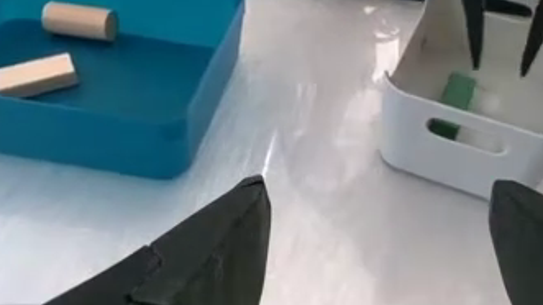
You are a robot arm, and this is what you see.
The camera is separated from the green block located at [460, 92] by 18 in.
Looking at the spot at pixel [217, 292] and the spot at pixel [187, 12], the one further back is the spot at pixel [187, 12].
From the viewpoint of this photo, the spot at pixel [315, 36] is 21 in away.
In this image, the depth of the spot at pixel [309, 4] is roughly 23 in.
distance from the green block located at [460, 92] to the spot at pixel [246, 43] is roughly 8 in
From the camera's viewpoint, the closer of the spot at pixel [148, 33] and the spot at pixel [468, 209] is the spot at pixel [468, 209].
